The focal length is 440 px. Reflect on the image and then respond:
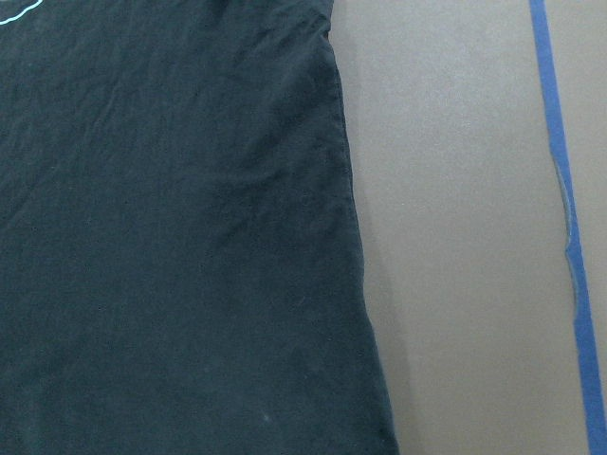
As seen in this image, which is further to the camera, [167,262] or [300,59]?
[300,59]

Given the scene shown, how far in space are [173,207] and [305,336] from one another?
0.426 ft

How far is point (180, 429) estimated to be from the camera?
26.3 centimetres

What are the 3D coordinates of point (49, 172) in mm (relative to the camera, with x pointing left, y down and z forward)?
(195, -41, 334)

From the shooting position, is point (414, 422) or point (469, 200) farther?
point (469, 200)

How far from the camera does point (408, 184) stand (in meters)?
0.284

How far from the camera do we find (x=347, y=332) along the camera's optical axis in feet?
0.840

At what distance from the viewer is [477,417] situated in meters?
0.239

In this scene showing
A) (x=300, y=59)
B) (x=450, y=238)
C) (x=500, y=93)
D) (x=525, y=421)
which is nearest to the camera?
(x=525, y=421)

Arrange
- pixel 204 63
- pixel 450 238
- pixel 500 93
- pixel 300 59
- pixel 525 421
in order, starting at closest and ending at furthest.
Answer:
pixel 525 421
pixel 450 238
pixel 500 93
pixel 300 59
pixel 204 63

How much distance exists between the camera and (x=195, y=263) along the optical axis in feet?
0.957

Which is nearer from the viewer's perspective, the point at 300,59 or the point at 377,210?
the point at 377,210

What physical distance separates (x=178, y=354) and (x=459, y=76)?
26.1 centimetres

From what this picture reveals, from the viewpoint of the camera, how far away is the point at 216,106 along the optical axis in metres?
0.324

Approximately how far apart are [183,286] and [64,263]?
0.093 m

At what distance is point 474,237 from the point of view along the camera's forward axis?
0.267 meters

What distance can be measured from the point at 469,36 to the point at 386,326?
20.9 cm

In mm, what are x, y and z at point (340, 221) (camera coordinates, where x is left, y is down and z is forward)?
(-22, -3, 278)

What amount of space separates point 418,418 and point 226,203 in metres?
0.179

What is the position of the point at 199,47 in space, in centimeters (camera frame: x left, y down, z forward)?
(8.2, -13.9, 34.2)

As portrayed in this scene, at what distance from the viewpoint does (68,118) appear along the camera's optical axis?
0.346 metres

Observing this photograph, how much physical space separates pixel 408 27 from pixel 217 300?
0.235m

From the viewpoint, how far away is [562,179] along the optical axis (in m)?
0.267
